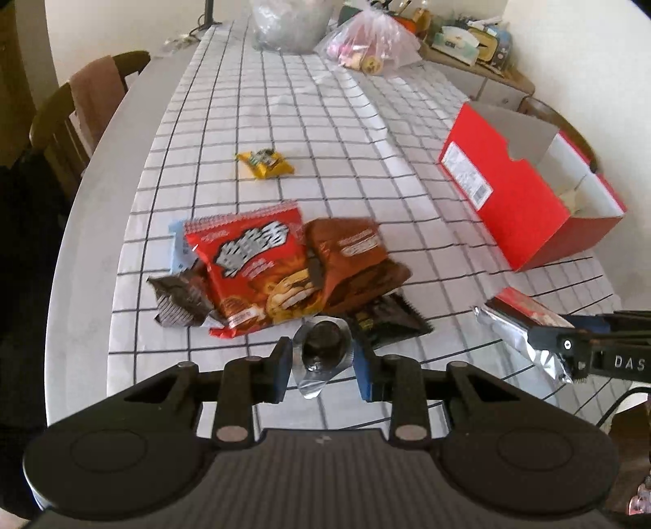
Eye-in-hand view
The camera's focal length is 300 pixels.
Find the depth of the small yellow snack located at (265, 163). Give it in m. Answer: Close to 0.311 m.
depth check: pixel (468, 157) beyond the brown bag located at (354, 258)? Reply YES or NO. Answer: YES
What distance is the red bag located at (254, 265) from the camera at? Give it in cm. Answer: 22.4 cm.
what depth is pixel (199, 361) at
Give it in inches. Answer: Somewhere near 8.3 in.
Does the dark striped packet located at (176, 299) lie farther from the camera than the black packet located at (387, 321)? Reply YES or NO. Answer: NO
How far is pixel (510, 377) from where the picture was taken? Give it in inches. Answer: Depth: 9.3 in.
